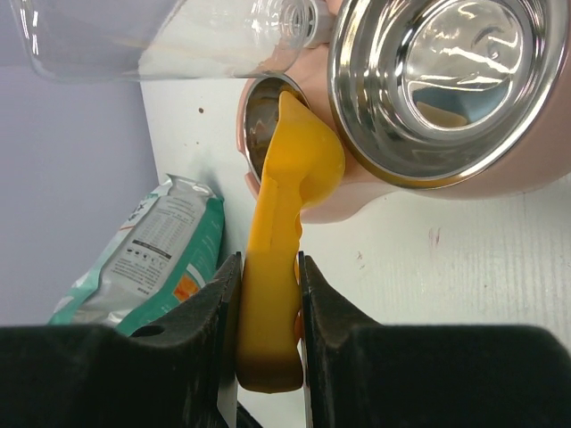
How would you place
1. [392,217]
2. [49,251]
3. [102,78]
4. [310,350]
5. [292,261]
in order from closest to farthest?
[310,350] < [292,261] < [102,78] < [392,217] < [49,251]

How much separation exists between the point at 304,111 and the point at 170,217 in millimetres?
318

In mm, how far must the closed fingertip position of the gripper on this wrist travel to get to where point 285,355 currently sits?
46

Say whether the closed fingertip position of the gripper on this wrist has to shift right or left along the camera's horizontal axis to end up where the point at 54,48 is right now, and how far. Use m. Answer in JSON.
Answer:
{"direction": "left", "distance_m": 0.094}

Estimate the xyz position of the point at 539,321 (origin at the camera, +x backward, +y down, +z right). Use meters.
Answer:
(-0.209, 0.064, 0.152)

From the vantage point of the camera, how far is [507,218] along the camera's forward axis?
0.698 ft

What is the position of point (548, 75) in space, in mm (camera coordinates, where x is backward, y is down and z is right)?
(-138, -56, 104)

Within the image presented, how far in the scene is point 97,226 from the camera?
805 millimetres

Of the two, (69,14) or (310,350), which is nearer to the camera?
(310,350)

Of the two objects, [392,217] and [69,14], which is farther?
[392,217]

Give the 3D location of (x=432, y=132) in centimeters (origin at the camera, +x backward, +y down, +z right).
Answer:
(-20.7, -5.0, 8.6)

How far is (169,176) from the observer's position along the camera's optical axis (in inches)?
20.49

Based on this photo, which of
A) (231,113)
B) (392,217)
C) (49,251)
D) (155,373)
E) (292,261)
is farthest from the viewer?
(49,251)

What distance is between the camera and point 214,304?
0.091 metres

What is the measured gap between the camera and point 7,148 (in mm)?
703

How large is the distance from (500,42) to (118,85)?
2.761 feet

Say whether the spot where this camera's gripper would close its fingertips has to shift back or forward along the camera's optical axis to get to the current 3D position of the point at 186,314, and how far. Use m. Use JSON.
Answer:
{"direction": "back", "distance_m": 0.064}

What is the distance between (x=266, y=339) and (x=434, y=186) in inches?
5.04

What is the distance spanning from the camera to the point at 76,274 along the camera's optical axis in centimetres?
78.5

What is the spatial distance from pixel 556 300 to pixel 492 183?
0.274ft

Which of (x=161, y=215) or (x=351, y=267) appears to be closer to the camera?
(x=351, y=267)

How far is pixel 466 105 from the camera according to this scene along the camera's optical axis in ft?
0.644

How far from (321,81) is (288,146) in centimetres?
7.5

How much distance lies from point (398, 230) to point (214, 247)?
316 millimetres

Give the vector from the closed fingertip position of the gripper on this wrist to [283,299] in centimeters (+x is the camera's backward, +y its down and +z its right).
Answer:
(2.4, 1.0, 0.4)

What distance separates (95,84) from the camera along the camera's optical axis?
30.93 inches

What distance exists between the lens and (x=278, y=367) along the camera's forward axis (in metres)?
0.109
